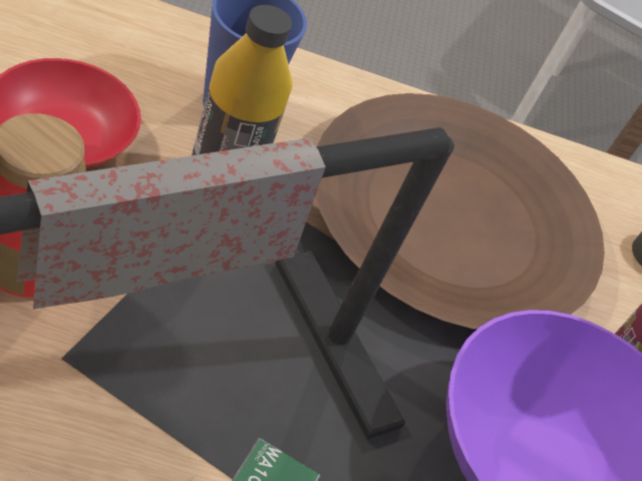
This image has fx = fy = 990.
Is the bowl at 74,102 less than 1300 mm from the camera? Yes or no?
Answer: Yes
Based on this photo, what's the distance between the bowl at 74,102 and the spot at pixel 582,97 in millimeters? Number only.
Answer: 2007
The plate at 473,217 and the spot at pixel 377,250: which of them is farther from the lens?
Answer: plate at 473,217
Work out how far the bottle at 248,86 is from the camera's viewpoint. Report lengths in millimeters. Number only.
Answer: 697
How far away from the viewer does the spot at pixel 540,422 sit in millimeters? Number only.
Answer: 745
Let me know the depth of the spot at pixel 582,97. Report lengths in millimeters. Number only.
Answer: 2598
